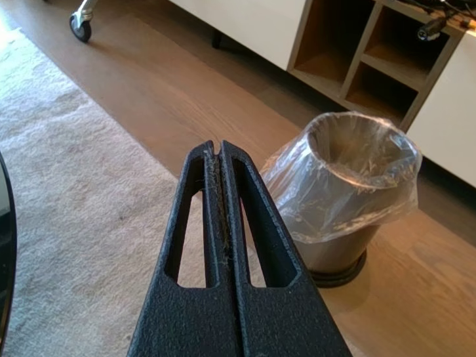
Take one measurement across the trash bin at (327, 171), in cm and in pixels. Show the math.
Physical size ≈ 20.7 cm
Endpoints: (297, 136), (377, 228)
Size in pixels = √((377 - 297)² + (228 - 136)²) = 122 px
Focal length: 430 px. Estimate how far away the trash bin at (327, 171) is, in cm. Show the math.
Distance = focal length · physical size / size in pixels = 430 · 20.7 / 122 = 73.0 cm
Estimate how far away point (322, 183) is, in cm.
71.1
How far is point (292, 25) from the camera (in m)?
1.19
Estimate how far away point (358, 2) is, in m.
1.22
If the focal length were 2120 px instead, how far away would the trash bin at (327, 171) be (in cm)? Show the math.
Distance = focal length · physical size / size in pixels = 2120 · 20.7 / 122 = 359.7 cm
